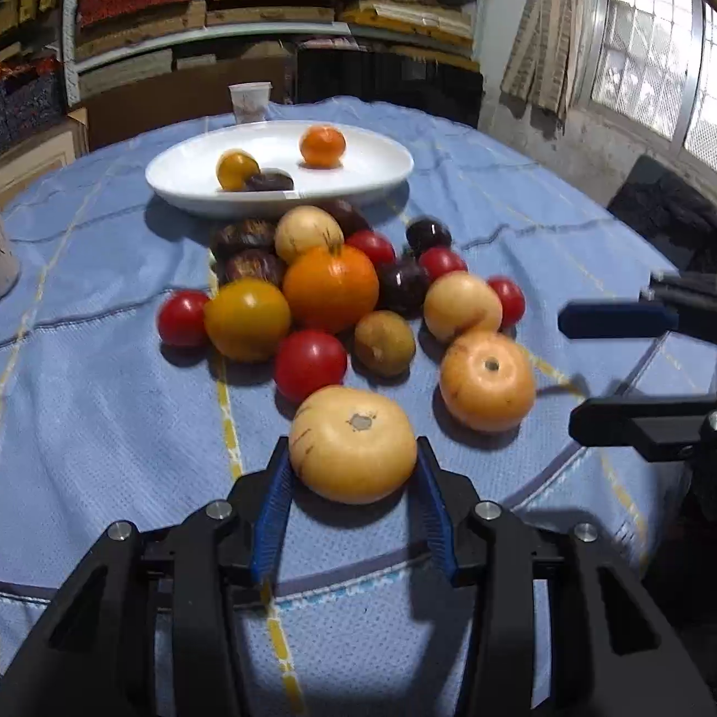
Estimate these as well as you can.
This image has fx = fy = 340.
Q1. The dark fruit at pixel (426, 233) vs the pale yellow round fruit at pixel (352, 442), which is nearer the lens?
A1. The pale yellow round fruit.

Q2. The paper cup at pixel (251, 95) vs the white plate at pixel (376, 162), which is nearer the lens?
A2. The white plate.

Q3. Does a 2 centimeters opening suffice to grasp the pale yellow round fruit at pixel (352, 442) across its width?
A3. No.

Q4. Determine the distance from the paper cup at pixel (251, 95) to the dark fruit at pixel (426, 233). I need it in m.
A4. 0.466 meters.

